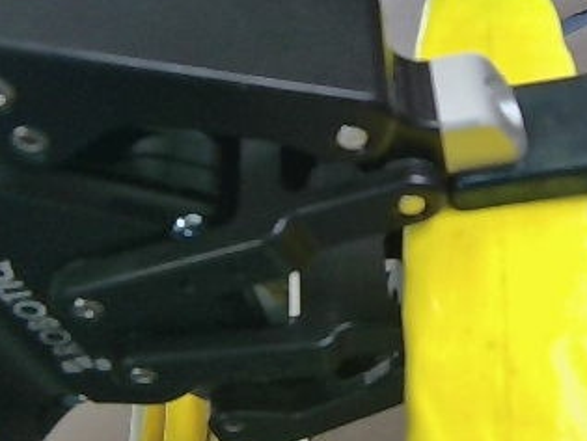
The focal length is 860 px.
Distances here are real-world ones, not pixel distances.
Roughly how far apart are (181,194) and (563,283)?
0.069m

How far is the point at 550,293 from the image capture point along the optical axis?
14.4cm

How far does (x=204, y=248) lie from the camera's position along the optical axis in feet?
0.519

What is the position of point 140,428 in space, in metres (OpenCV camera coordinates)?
(-0.147, 0.204, 0.889)

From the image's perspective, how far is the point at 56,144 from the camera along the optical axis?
0.484 ft

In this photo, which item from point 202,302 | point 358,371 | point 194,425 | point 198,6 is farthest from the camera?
point 194,425

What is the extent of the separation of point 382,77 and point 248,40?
2.2 cm

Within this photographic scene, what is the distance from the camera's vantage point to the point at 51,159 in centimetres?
15.1

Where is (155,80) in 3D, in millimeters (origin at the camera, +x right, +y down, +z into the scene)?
(-21, -21, 134)

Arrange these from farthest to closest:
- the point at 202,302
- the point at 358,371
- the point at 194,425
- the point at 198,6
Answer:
the point at 194,425, the point at 358,371, the point at 202,302, the point at 198,6

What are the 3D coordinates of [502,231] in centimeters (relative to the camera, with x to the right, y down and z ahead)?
(3.7, 0.2, 15.0)

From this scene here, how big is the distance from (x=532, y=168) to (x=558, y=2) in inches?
13.36

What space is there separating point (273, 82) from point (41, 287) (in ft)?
0.226

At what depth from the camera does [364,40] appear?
13.9cm

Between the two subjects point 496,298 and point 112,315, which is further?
point 112,315

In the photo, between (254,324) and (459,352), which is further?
(254,324)

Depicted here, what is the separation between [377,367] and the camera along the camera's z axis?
19.5 centimetres

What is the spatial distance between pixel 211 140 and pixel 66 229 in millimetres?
30

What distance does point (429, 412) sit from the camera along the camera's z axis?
0.484ft

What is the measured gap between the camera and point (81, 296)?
0.169 meters

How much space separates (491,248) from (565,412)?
0.030 m

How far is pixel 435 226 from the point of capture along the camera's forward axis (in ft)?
0.505

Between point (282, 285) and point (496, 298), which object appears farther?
point (282, 285)
